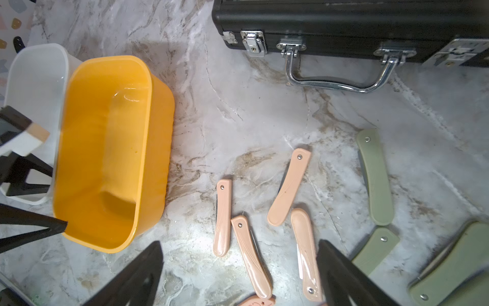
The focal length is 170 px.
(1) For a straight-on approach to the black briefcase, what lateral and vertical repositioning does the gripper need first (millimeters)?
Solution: 163 mm to the right and 107 mm up.
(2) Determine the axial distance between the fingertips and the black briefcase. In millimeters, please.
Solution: About 112 mm.
